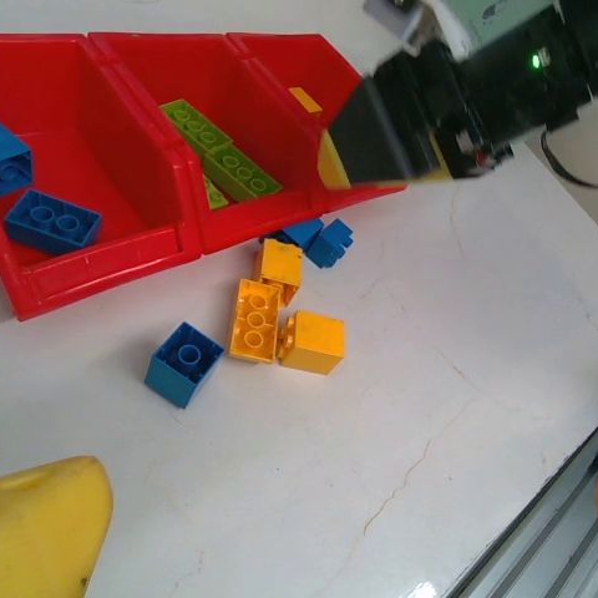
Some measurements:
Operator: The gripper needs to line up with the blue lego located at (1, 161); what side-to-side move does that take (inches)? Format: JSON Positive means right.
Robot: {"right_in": -9.0}
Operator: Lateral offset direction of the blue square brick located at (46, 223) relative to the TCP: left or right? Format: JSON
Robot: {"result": "left"}
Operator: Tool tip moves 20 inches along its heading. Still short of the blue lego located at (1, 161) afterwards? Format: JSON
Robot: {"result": false}
